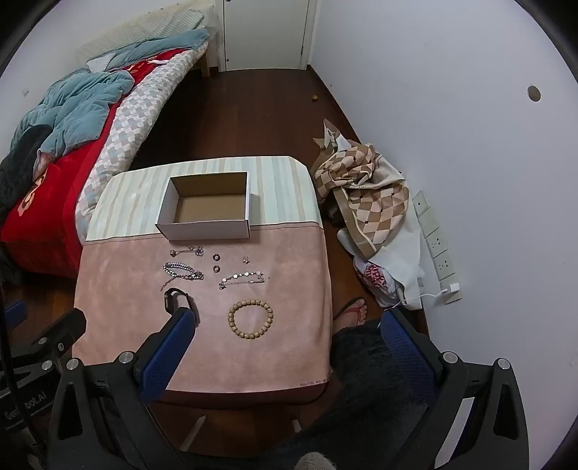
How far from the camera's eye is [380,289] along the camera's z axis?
0.740 m

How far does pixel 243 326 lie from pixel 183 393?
0.597ft

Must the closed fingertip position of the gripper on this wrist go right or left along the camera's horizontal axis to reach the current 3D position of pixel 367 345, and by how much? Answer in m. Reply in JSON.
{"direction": "right", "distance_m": 0.178}

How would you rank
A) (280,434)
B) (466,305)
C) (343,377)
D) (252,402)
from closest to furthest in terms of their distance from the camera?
(252,402), (343,377), (466,305), (280,434)

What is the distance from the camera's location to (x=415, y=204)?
2.608ft

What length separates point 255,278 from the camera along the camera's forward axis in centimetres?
41.2

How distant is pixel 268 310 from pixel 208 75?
2368mm

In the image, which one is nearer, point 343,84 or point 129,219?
point 129,219

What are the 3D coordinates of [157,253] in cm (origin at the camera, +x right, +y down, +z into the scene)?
(-27.5, 1.9, 41.3)

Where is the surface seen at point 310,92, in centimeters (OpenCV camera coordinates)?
(19.6, -131.2, 158.8)

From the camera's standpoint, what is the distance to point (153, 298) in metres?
0.372

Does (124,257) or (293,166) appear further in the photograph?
(293,166)

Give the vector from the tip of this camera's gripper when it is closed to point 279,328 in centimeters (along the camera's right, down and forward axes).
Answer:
(-1.6, 11.3, 24.8)

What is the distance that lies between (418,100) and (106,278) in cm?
115.8

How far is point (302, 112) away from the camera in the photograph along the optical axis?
140.8 cm

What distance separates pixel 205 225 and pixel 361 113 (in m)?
1.203

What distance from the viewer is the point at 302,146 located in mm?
1235

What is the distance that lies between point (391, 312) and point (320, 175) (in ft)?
2.633

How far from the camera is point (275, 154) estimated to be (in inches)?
46.48

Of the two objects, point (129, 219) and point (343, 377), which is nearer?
point (343, 377)

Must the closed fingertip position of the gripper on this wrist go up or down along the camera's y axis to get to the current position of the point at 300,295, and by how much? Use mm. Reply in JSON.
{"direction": "down", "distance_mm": 57}

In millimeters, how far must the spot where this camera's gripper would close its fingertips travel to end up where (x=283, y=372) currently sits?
284

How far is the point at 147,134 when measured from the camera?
66.3cm

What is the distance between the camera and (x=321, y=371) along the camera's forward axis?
349 millimetres

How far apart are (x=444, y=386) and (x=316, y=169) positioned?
3.244 ft

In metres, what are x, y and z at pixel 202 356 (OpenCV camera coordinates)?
(-0.152, 0.199, 0.340)

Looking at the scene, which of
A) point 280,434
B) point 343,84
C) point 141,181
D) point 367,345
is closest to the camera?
point 367,345
